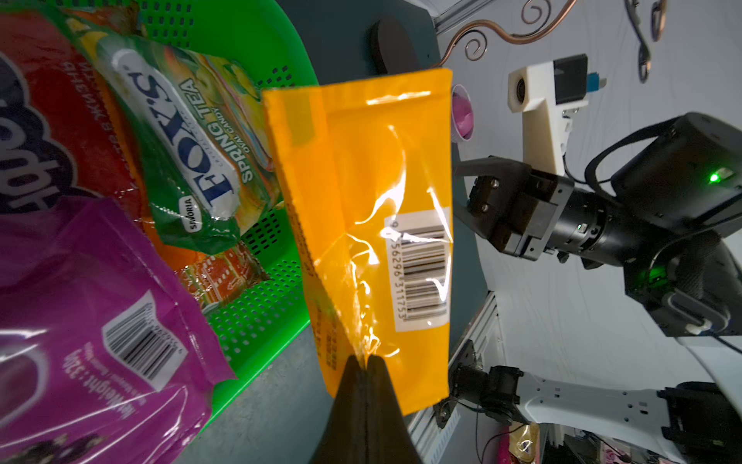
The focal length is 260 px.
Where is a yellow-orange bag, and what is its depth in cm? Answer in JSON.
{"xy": [361, 136], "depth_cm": 7.5}
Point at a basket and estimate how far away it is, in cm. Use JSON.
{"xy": [245, 31], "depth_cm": 22.6}
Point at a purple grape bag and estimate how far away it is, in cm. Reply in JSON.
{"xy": [114, 364], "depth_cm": 12.4}
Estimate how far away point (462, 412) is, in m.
0.622
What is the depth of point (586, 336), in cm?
68.6
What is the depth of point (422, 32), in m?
0.583
